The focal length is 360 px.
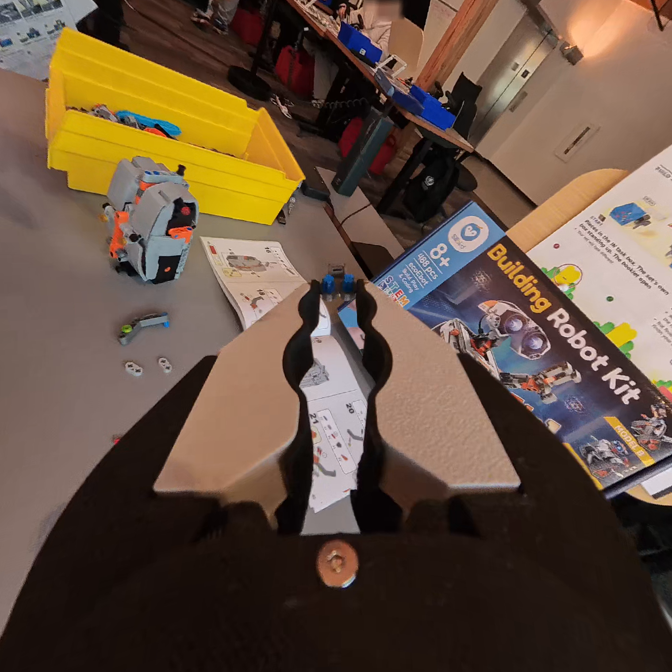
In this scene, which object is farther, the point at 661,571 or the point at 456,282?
the point at 661,571

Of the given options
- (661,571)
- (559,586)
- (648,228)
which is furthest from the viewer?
(661,571)

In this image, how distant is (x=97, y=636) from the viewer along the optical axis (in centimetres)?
4.7

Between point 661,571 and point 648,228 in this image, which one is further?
point 661,571

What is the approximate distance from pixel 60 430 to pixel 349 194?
0.70 m

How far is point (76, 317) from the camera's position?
1.085 ft

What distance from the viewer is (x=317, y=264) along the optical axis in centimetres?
57.7

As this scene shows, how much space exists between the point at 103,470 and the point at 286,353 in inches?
1.80

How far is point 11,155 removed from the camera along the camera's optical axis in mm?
405

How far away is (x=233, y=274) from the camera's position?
458mm

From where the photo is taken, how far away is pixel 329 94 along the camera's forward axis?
304.7cm

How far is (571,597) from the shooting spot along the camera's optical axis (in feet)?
0.16

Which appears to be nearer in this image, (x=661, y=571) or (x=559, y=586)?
(x=559, y=586)

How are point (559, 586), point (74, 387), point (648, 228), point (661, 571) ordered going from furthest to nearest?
point (661, 571) → point (648, 228) → point (74, 387) → point (559, 586)

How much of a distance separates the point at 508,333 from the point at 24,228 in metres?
0.51

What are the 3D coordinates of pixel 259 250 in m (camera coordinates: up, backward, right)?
(0.130, -0.523, -0.113)

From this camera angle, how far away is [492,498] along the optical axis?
0.209 ft

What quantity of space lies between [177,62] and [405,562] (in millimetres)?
3439

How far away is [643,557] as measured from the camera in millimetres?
1667

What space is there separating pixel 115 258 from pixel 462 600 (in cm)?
44.4

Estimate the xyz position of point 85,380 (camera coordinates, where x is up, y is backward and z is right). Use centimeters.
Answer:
(-3.5, -30.3, -20.7)

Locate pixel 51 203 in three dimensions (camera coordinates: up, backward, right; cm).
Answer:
(14.9, -39.2, -31.3)

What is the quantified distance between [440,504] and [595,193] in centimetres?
50.8
